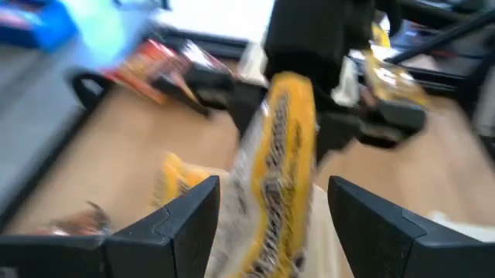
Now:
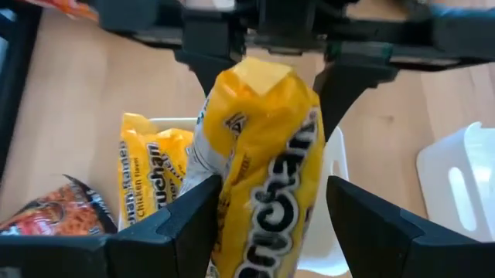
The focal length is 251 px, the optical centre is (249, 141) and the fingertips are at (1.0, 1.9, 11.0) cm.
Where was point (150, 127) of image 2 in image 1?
[183, 169]
